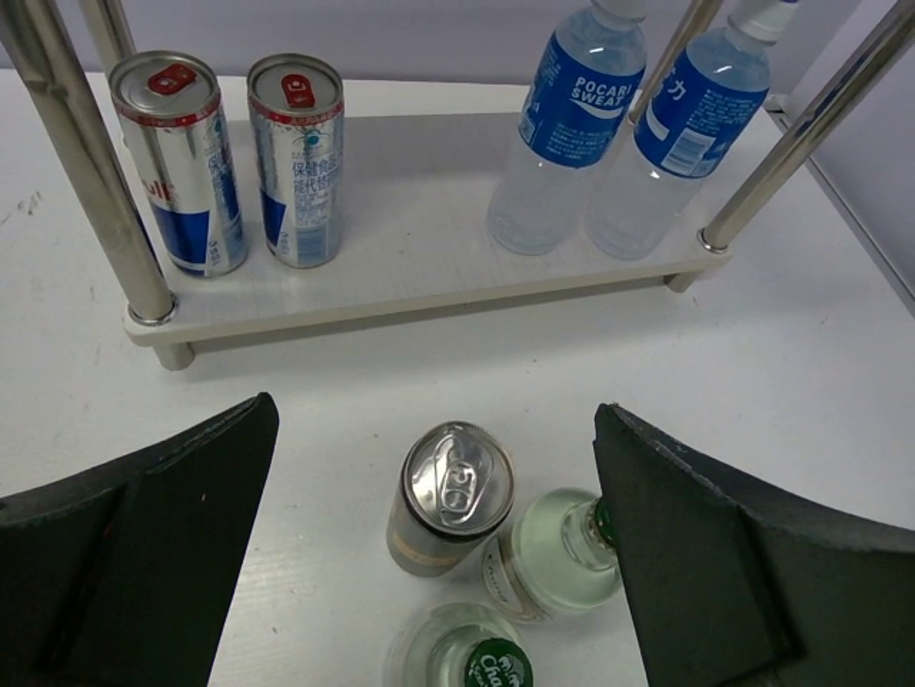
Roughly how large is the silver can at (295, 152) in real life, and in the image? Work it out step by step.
Real size ≈ 13.6 cm
Opposite edges: (295, 55), (295, 266)
Size in pixels = 266 - 55 = 211 px
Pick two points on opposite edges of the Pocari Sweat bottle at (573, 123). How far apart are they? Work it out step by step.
Real size ≈ 6.1 cm
Opposite edges: (525, 102), (611, 140)
Size in pixels = sqrt((611 - 525)^2 + (140 - 102)^2) = 94 px
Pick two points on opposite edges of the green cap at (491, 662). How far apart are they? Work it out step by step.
Real size ≈ 2.4 cm
Opposite edges: (468, 662), (529, 662)
Size in pixels = 529 - 468 = 61 px
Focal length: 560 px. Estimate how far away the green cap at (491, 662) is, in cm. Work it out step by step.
Distance = focal length * real size / size in pixels = 560 * 2.4 / 61 = 22.0 cm
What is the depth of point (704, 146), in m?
0.368
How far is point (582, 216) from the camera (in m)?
0.484
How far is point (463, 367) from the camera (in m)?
0.461
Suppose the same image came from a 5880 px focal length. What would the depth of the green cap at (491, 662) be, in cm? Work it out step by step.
Distance = focal length * real size / size in pixels = 5880 * 2.4 / 61 = 231.3 cm
